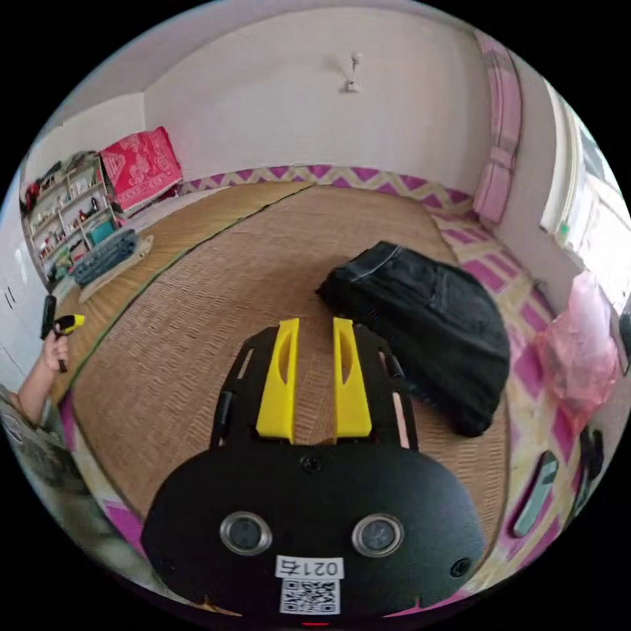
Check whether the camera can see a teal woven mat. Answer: no
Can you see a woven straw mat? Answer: yes
